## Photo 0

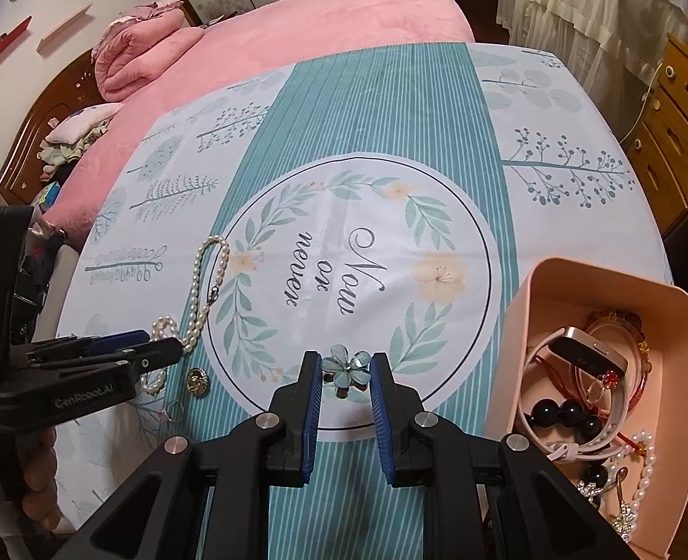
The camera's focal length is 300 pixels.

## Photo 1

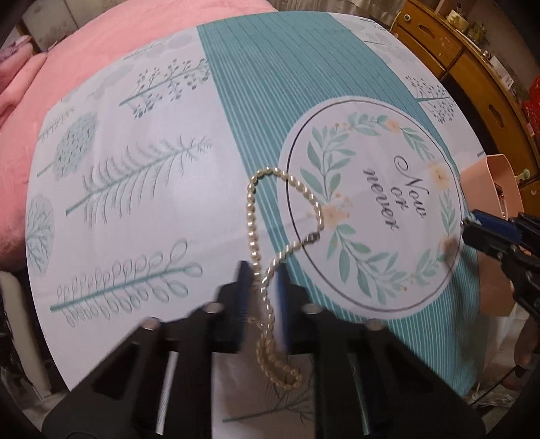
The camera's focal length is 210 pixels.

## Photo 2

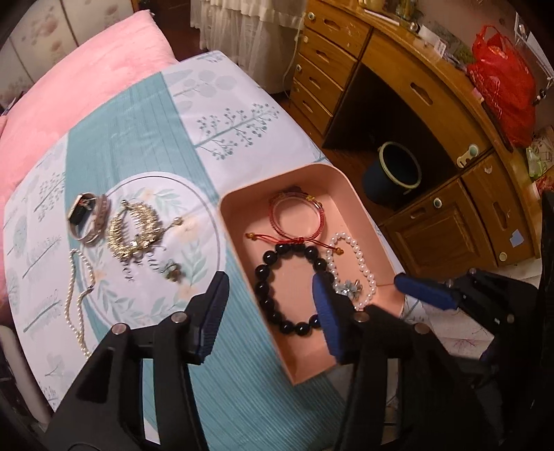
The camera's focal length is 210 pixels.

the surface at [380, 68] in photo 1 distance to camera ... 0.191 m.
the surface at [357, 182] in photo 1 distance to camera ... 0.147 m.
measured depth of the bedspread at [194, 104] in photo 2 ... 0.279 m.
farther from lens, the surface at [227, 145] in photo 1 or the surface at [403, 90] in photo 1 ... The surface at [403, 90] in photo 1.
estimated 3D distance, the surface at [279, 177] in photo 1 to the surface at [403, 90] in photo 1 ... 0.211 m.
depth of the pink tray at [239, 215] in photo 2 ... 0.220 m.
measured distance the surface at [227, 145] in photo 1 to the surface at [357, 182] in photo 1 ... 0.103 m.
